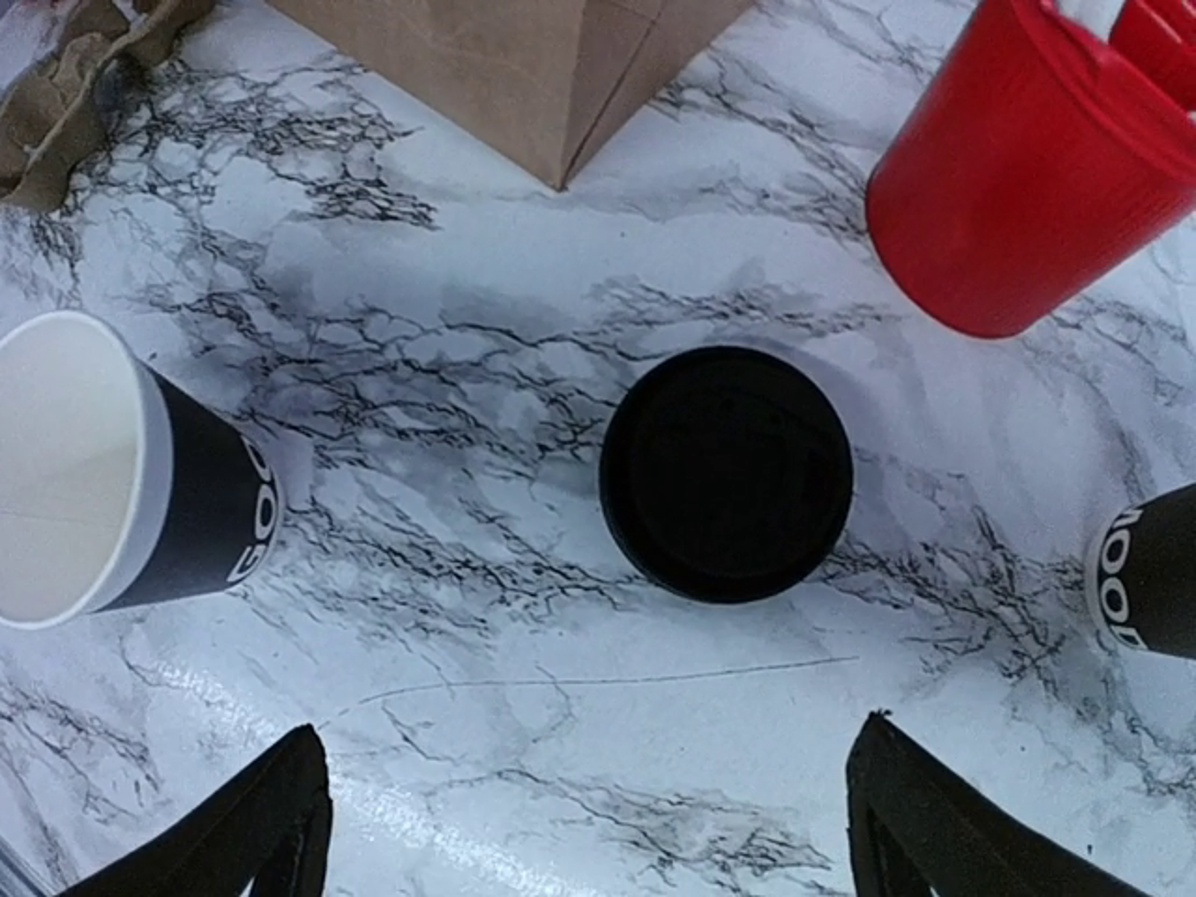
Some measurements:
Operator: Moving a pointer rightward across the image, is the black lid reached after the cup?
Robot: yes
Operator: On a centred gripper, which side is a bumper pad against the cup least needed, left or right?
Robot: right
